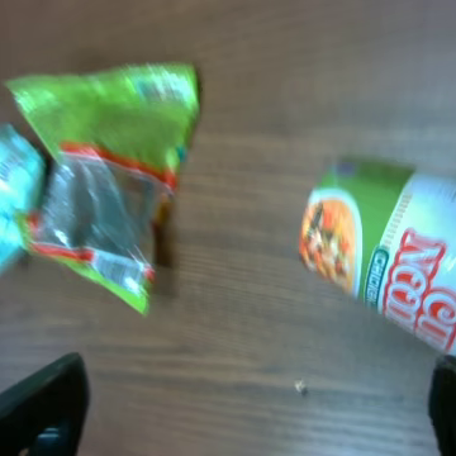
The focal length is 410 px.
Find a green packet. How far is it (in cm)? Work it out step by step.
Pixel: (110, 118)
Endpoints: (101, 72), (119, 297)
Span in the image = √((119 − 101)² + (297 − 72)²) = 226 px
Actual span ≈ 16.3 cm
Distance from the camera = focal length × actual span / span in the image = 410 × 16.3 / 226 = 29.6 cm
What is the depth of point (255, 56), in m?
0.285
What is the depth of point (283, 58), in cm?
27.7
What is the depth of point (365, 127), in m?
0.256
